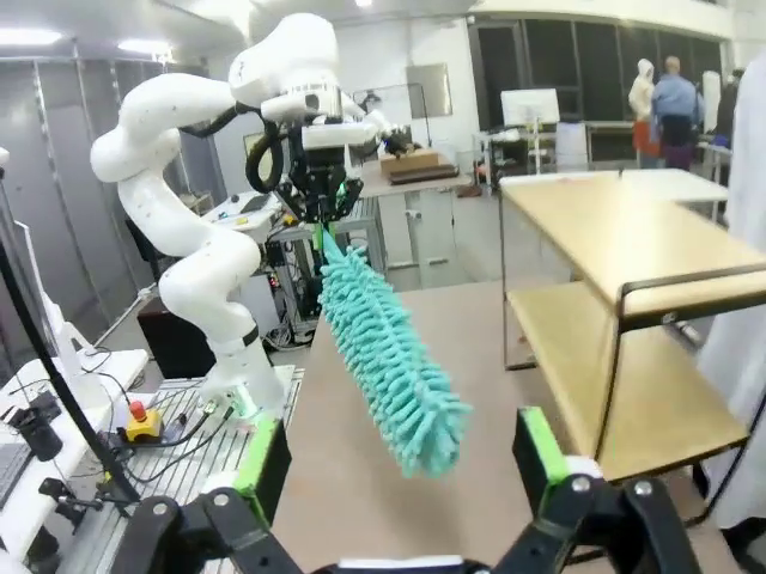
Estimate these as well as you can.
The true width of the fluffy teal microfibre duster is 3.4 inches.
The fluffy teal microfibre duster has a depth from the camera of 14.6 inches.
